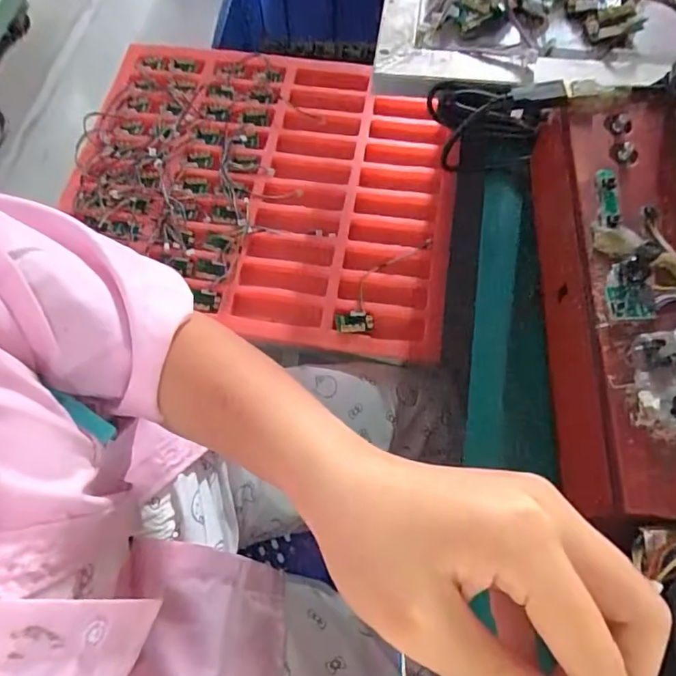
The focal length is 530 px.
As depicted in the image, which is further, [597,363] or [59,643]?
[597,363]

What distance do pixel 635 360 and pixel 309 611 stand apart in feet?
1.217

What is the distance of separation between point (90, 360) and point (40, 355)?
2.4 cm

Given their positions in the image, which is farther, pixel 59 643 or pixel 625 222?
pixel 625 222

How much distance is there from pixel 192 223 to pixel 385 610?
56.2 cm

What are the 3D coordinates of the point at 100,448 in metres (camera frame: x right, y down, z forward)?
(-0.129, 0.060, 0.286)

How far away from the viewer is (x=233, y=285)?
0.617m

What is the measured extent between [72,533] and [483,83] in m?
0.398

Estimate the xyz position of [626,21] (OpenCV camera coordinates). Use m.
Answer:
(0.234, -0.256, 0.426)

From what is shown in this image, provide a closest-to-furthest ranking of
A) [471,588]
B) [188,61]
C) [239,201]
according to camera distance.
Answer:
[471,588] < [239,201] < [188,61]

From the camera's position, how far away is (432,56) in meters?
0.406

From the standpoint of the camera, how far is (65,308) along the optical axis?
26.7cm

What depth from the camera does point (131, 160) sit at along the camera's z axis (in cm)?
67.8

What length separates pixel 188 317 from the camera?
0.314 meters

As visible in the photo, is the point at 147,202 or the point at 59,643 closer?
the point at 59,643

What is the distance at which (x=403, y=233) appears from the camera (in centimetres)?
64.3

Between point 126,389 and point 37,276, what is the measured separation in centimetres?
7.6

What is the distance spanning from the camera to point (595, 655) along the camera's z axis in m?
0.147

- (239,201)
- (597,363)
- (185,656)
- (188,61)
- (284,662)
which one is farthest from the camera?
(188,61)

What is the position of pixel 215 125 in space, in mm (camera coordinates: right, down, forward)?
(-162, -282, 697)

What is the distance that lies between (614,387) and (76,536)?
268mm

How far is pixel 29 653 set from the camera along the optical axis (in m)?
0.212

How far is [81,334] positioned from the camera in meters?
0.273
